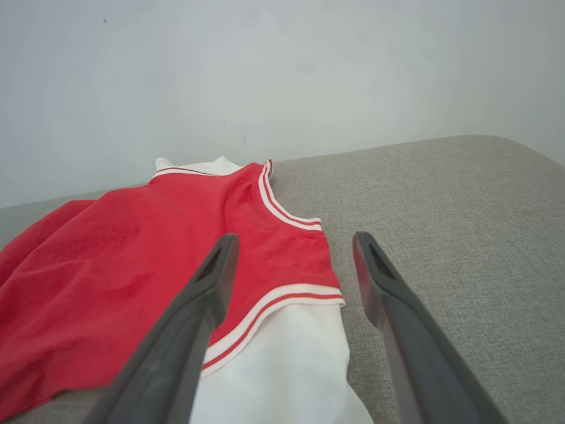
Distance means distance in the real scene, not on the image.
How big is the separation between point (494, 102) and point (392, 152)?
0.296 m

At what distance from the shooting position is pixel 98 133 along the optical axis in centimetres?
58.3

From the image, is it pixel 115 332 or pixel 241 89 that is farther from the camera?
pixel 241 89

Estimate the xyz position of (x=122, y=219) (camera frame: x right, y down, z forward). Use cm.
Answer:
(-16.7, 0.8, 31.5)

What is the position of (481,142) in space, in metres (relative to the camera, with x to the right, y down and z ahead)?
(0.288, -0.100, 0.394)

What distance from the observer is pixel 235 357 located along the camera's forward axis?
0.187 metres

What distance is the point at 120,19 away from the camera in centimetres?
47.7

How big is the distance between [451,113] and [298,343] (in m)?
0.546

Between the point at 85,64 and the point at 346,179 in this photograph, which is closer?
the point at 346,179

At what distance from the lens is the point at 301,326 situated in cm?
17.9

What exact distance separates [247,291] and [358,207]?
14.3cm

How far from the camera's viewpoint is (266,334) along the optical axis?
18.6 centimetres

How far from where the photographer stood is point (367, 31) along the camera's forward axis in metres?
0.467

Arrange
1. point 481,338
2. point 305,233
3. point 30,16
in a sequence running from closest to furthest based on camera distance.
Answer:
point 481,338 < point 305,233 < point 30,16

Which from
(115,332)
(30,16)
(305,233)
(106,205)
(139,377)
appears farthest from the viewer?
(30,16)

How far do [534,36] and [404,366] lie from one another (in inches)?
25.67

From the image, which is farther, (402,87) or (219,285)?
(402,87)

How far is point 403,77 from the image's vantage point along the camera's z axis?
50.2cm

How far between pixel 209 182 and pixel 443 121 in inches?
18.25

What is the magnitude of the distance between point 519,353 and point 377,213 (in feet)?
0.504

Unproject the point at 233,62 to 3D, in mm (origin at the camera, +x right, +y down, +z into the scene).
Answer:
(-84, -259, 505)

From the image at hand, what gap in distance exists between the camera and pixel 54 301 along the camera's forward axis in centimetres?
23.1

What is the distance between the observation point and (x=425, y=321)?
68 millimetres
